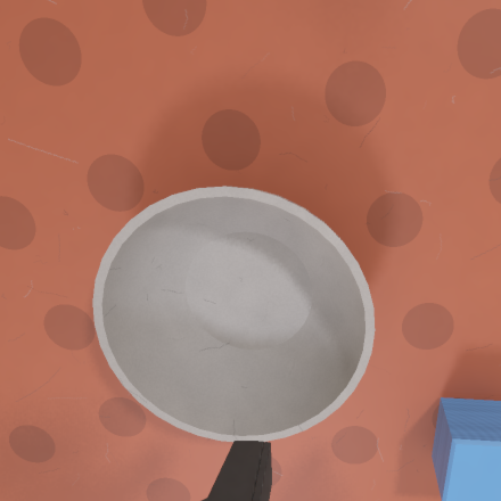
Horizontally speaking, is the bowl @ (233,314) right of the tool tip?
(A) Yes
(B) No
B
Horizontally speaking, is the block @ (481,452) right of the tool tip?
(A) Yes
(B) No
A
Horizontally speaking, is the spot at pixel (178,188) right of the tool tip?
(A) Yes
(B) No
B
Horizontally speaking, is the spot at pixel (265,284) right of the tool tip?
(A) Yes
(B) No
B
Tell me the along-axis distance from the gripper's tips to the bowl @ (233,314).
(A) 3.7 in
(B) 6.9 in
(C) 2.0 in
A
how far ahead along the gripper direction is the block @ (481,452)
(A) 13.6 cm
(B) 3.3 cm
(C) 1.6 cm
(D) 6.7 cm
D
